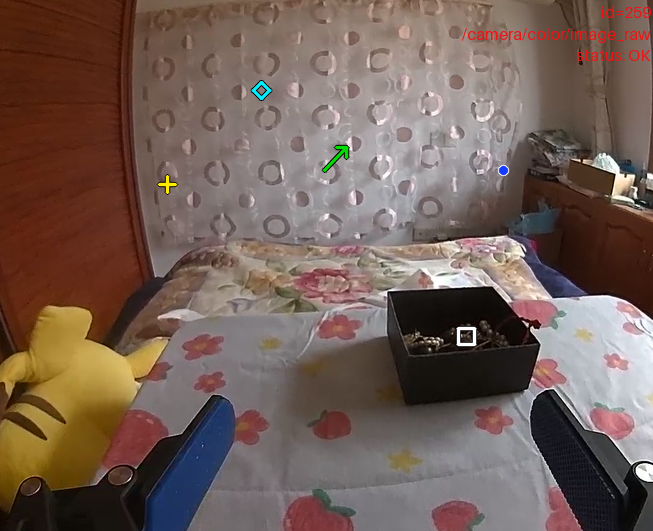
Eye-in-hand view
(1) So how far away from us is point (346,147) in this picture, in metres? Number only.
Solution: 2.06
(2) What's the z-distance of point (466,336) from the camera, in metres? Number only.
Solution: 0.36
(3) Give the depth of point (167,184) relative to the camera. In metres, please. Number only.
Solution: 2.09
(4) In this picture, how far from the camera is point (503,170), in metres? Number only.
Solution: 2.10
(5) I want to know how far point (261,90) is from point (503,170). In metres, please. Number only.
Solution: 1.56
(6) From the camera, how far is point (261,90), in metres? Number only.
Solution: 1.93
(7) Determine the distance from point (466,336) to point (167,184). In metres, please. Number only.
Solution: 2.15
